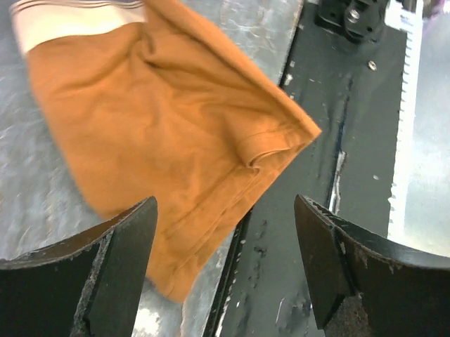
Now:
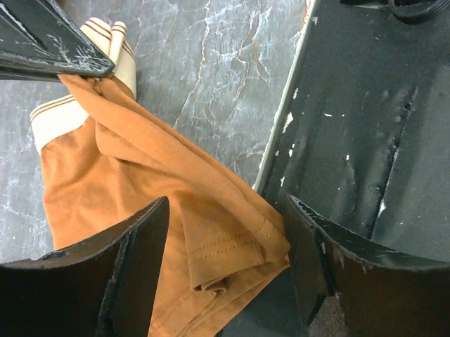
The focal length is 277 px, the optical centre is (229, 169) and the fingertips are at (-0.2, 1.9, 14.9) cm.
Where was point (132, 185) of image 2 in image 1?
[174, 94]
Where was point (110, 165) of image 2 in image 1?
[147, 70]
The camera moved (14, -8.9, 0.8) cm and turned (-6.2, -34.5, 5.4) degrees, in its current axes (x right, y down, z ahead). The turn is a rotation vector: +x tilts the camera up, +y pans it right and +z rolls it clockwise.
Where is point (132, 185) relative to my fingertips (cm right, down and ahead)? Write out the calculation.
In image 1: (174, 94)
Lens distortion: small
With the camera's turn undone = (174, 94) rotated by (6.2, 34.5, -5.4) degrees = (340, 52)
Disparity in x = 340 - 132 = 208 px
Pixels from centre = 340 - 229 = 111 px
Depth = (focal length * move right - pixels from centre * move ahead) / disparity = (277 * 14 - 111 * 0.8) / 208 = (3878 - 88.8) / 208 = 3789.2 / 208 = 18.2 cm
Right of the camera = (x - centre x) * depth / focal length = (132 - 229) * 18.2 / 277 = -6.4 cm
Down from the camera = (y - centre y) * depth / focal length = (185 - 169) * 18.2 / 277 = 1.1 cm
From the fingertips = (right, down, depth) - fingertips = (-6.4, 1.1, 18.2) - (-0.2, 1.9, 14.9) = (-6.2, -0.8, 3.3) cm
If I closed now, would that point be between the fingertips? no
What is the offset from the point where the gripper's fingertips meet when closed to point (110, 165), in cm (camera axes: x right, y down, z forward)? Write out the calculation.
In image 1: (147, 70)
Lens distortion: small
With the camera's turn undone = (147, 70) rotated by (6.2, 34.5, -5.4) degrees = (308, 35)
Disparity in x = 308 - 110 = 198 px
Pixels from centre = 308 - 229 = 79 px
Depth = (focal length * move right - pixels from centre * move ahead) / disparity = (277 * 14 - 79 * 0.8) / 198 = (3878 - 63.2) / 198 = 3814.8 / 198 = 19.3 cm
Right of the camera = (x - centre x) * depth / focal length = (110 - 229) * 19.3 / 277 = -8.3 cm
Down from the camera = (y - centre y) * depth / focal length = (165 - 169) * 19.3 / 277 = -0.3 cm
From the fingertips = (right, down, depth) - fingertips = (-8.3, -0.3, 19.3) - (-0.2, 1.9, 14.9) = (-8.1, -2.2, 4.4) cm
If I closed now, would that point be between the fingertips? no
